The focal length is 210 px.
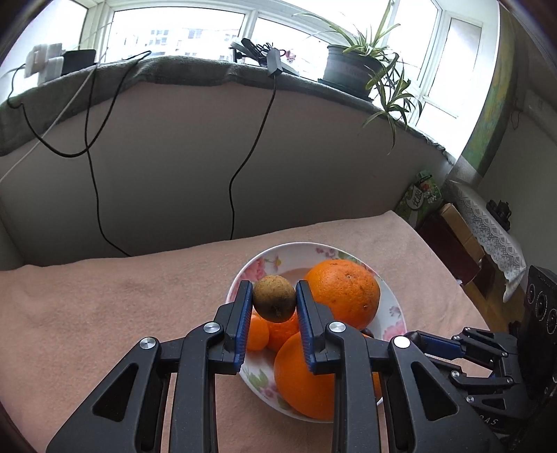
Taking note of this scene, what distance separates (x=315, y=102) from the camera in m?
0.319

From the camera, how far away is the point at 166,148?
25.7cm

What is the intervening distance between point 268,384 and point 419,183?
2.705ft

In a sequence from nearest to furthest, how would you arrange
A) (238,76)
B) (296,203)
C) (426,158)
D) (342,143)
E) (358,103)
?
(238,76), (358,103), (342,143), (296,203), (426,158)

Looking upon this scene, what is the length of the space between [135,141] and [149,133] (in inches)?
0.93

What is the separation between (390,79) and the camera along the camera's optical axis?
27.6cm

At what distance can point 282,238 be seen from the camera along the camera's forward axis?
27.5cm

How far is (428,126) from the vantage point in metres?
1.406

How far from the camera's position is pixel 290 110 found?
1.021 ft

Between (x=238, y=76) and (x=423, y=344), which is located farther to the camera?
(x=238, y=76)

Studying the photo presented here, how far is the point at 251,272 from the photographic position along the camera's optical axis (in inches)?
7.46

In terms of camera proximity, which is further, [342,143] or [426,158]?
[426,158]

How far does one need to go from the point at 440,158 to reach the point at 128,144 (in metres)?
1.043

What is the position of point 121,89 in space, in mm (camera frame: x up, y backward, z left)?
(175, -167, 188)

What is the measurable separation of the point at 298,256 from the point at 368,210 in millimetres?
530

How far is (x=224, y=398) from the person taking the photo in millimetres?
126

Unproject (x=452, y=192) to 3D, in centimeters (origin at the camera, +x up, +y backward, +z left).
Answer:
(21.6, -85.0, -97.1)
